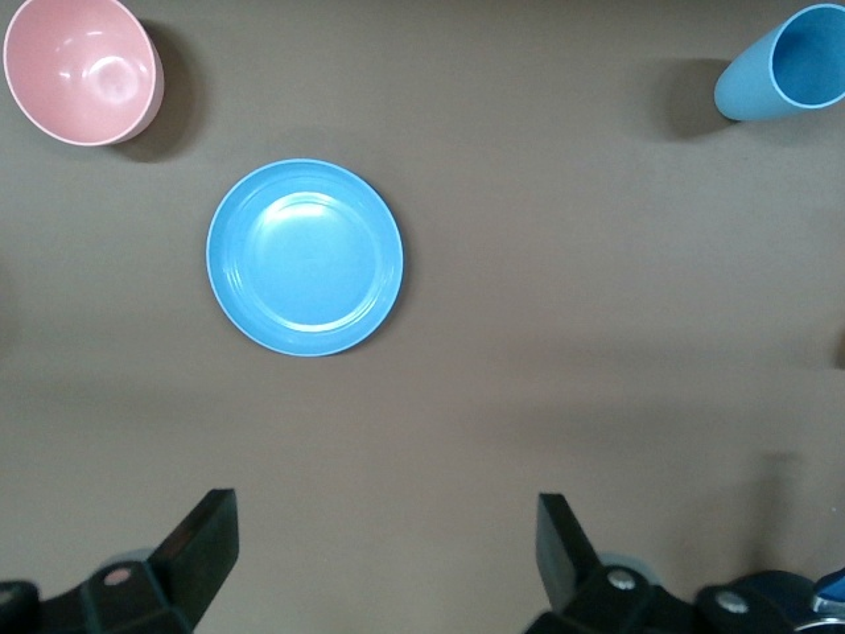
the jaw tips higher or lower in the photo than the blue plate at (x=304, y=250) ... lower
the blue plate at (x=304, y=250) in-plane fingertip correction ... left 113 millimetres, then up 88 millimetres
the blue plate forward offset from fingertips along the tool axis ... 385 millimetres
